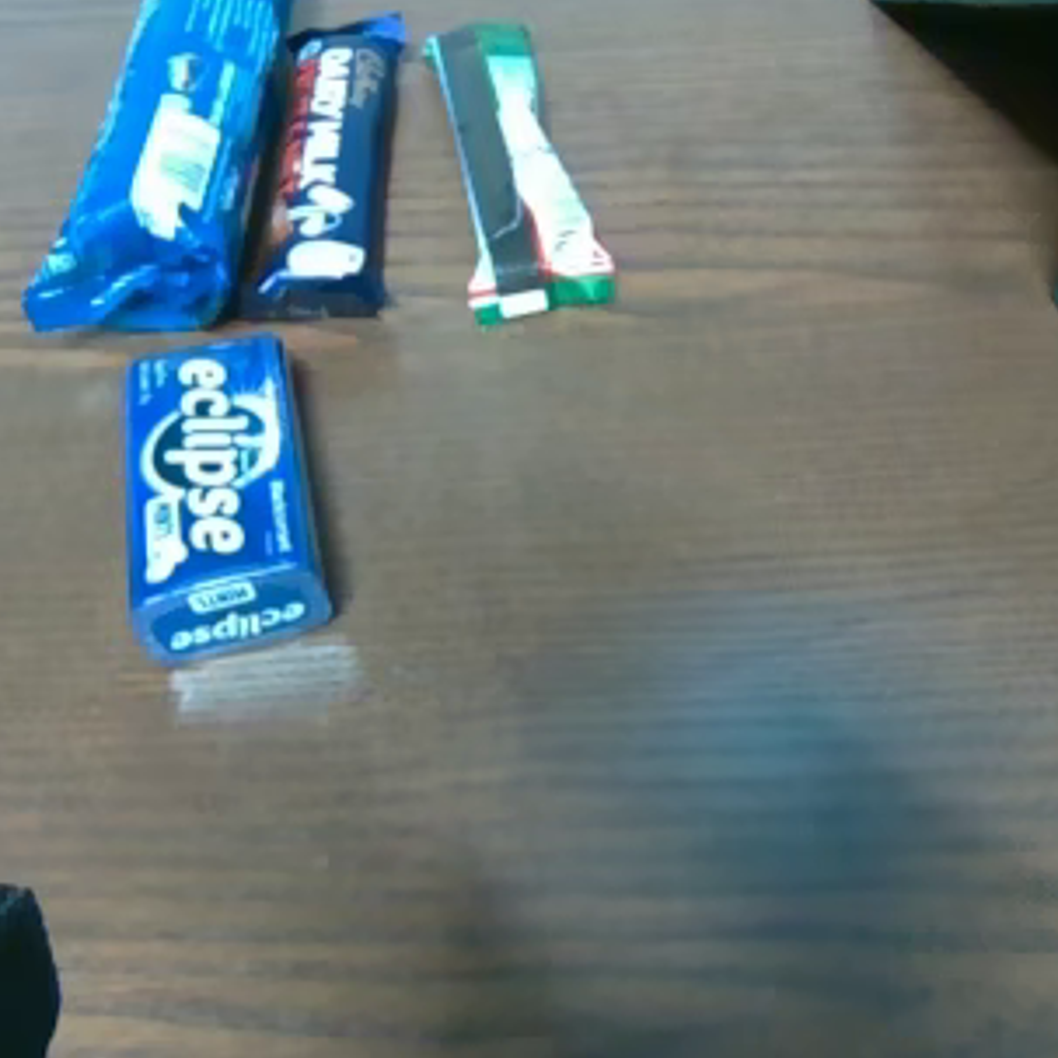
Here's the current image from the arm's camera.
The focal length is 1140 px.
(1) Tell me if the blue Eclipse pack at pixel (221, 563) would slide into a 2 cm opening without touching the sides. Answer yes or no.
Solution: No
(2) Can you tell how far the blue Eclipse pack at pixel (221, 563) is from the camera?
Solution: The blue Eclipse pack at pixel (221, 563) sits 23.4 cm from the camera.
